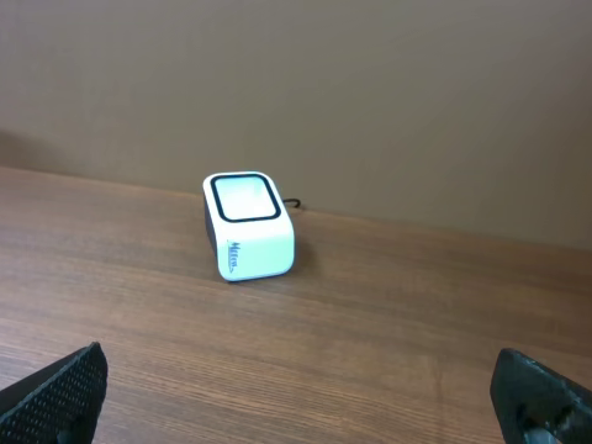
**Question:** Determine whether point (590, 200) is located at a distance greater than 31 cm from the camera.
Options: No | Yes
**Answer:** Yes

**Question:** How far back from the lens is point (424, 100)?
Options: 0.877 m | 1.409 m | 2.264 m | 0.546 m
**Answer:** 0.546 m

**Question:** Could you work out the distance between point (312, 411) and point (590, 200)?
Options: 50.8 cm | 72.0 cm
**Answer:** 50.8 cm

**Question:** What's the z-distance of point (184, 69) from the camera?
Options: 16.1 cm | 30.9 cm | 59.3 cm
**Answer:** 59.3 cm

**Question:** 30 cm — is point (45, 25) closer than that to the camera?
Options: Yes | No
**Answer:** No

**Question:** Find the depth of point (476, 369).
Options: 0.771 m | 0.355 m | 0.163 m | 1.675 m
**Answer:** 0.355 m

